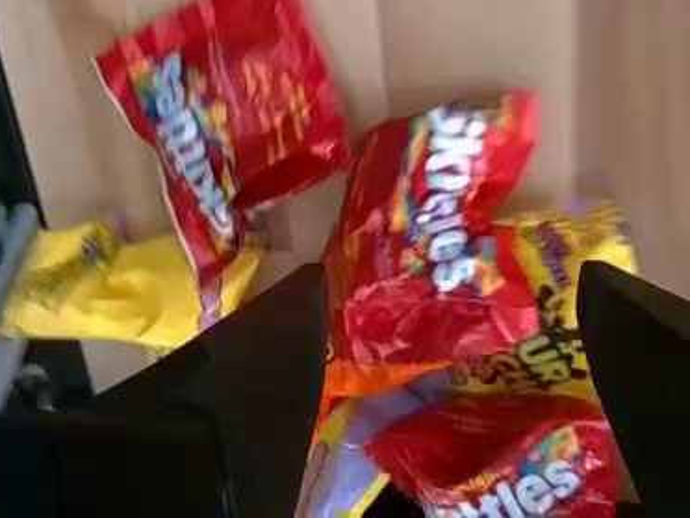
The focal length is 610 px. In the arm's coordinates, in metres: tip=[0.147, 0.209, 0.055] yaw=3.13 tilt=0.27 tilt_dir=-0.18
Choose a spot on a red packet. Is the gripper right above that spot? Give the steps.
Red packet: pixel (431, 251)
Spot straight below the gripper: (498, 198)
Offset right in the picture ≈ -0.014 m
Offset up in the picture ≈ -0.011 m
Picture right, in the arm's axes = (cos(yaw), sin(yaw)) = (cos(3.13), sin(3.13)) = (-1.000, 0.012)
Picture up, in the arm's axes = (-sin(yaw), cos(yaw)) = (-0.012, -1.000)
Move = offset right * picture right + offset up * picture up = -0.014 * (-1.000, 0.012) + (-0.011) * (-0.012, -1.000) = (0.014, 0.011) m
Goal = tip + move = (0.147, 0.209) + (0.014, 0.011) = (0.161, 0.220) m
Length of the move = sqrt(0.014^2 + 0.011^2) = 0.018 m
Lined up (within 0.02 m)? 0.018 < 0.02, so yes
